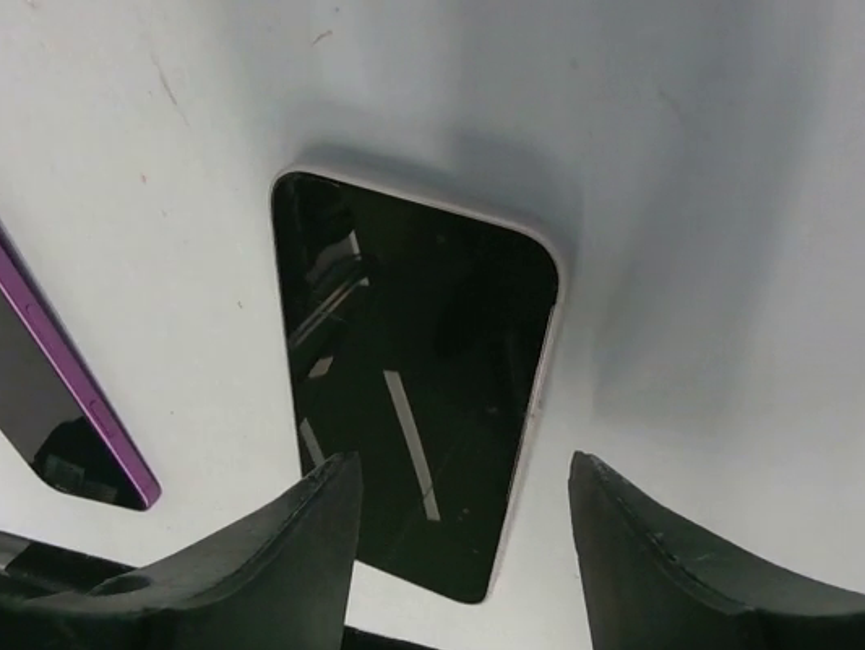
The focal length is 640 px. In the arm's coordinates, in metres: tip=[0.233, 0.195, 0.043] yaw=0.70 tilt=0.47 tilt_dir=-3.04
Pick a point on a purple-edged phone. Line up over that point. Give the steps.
Purple-edged phone: at (5, 348)
Where the gripper would land: (502, 405)
Error right in the picture ~ -0.189 m
Error up in the picture ~ -0.020 m (measured in the arm's xy plane; from this camera angle, the point appears above the landing spot)
Picture right, in the arm's axes = (cos(yaw), sin(yaw)) = (cos(0.70), sin(0.70)) = (0.765, 0.644)
Picture up, in the arm's axes = (-sin(yaw), cos(yaw)) = (-0.644, 0.765)
Move = error right * picture right + error up * picture up = -0.189 * (0.765, 0.644) + (-0.020) * (-0.644, 0.765) = (-0.132, -0.137) m
Goal = tip + move = (0.233, 0.195) + (-0.132, -0.137) = (0.101, 0.058) m
Length of the move = sqrt((-0.132)**2 + (-0.137)**2) = 0.190 m
Lined up to begin with (within 0.02 m)? 0.190 >= 0.02, so no
